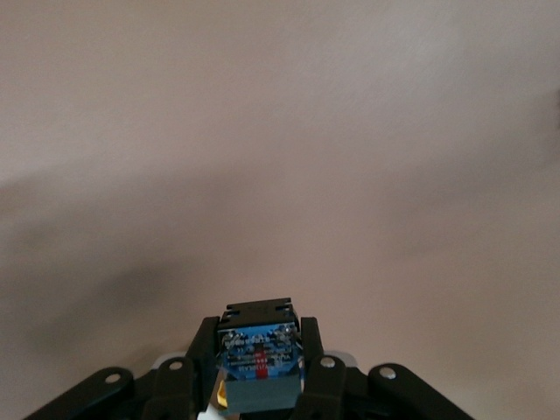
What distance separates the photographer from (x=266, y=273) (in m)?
0.389

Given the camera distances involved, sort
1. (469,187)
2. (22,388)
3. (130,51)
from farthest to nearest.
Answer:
(22,388), (469,187), (130,51)

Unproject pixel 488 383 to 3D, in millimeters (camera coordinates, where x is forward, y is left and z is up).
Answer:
(435, -268, -224)

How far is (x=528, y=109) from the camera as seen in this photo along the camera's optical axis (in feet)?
1.152

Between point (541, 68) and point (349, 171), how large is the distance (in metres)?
0.218

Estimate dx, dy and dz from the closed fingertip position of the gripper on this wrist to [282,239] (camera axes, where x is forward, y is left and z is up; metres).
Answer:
(0.216, -0.011, 0.029)

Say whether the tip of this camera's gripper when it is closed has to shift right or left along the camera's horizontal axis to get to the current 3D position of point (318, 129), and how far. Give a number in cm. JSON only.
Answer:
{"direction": "right", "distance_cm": 4.8}

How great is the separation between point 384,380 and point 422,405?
0.046 ft

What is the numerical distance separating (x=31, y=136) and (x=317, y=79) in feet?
0.978

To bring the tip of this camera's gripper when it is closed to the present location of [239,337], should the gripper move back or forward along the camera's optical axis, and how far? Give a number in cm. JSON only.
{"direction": "back", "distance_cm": 2.5}

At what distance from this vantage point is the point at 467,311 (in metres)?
0.408

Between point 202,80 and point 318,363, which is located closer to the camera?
point 318,363

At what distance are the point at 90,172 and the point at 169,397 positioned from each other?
0.326 metres

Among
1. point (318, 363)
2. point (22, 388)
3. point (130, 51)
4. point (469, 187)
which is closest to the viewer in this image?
point (318, 363)

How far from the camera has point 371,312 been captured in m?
0.405

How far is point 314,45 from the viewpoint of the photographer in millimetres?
331

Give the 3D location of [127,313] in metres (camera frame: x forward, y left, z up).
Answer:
(0.396, 0.182, -0.121)

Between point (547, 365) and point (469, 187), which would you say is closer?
point (469, 187)

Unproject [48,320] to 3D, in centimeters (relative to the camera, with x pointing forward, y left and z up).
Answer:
(39.6, 27.6, -12.9)

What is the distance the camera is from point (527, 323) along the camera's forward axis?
41.5 centimetres

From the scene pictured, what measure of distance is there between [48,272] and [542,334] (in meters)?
0.598

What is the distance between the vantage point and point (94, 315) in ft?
1.300

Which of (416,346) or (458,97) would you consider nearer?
(458,97)

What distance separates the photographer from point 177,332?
1.326 ft

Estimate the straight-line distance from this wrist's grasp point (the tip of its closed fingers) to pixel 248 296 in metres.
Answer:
0.236

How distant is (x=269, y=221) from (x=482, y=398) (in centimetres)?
36.9

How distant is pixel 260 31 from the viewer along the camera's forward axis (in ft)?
1.073
